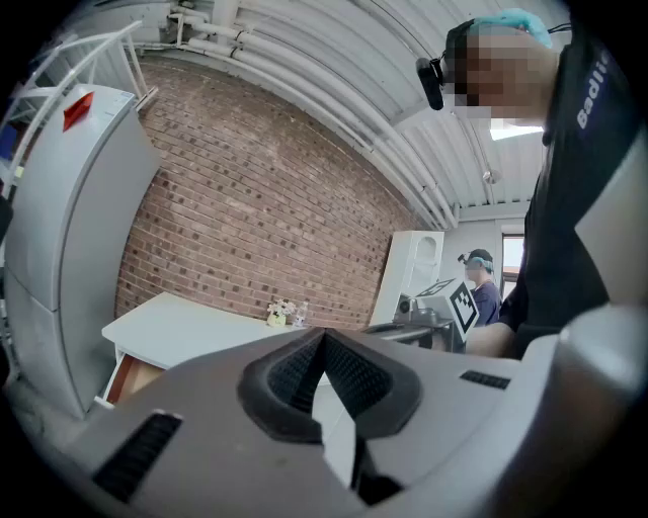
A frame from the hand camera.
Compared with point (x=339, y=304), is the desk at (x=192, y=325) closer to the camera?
yes
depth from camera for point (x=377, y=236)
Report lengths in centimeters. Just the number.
161.4
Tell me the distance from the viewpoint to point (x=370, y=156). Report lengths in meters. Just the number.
1.489
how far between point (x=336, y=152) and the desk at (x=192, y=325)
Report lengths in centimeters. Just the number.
172.2
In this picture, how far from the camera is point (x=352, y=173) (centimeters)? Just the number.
142.3
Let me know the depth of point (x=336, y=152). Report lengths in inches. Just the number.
51.9
